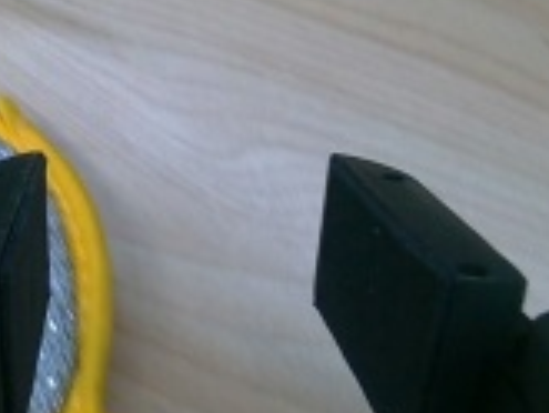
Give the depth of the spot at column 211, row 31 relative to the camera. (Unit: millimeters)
223 millimeters.
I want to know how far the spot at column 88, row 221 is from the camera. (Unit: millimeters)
175 millimeters.
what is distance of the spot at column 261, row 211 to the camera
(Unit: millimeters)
205 millimeters.
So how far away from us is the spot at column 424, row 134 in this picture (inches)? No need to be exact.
9 inches.
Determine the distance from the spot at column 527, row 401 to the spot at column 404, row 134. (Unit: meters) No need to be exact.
0.15 meters.
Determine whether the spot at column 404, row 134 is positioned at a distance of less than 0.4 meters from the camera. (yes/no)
Yes.
